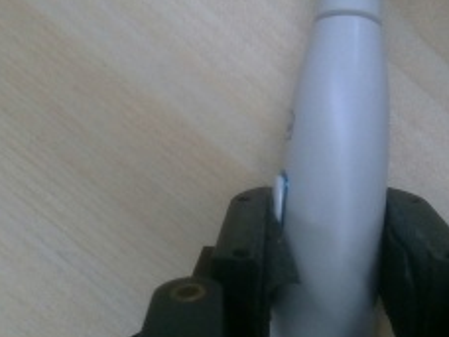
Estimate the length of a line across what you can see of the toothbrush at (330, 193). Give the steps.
Actual span: about 2.2 cm
Opposite edges: (274, 189), (384, 197)
Span in the image = sqrt((384 - 274)^2 + (197 - 189)^2) = 110 px
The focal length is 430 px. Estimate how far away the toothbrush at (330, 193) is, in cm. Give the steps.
Depth = focal length * actual span / span in the image = 430 * 2.2 / 110 = 8.6 cm
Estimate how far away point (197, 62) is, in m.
0.117
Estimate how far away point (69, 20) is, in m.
0.118
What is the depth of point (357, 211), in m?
0.084
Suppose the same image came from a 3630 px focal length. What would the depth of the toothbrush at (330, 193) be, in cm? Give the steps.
Depth = focal length * actual span / span in the image = 3630 * 2.2 / 110 = 72.6 cm
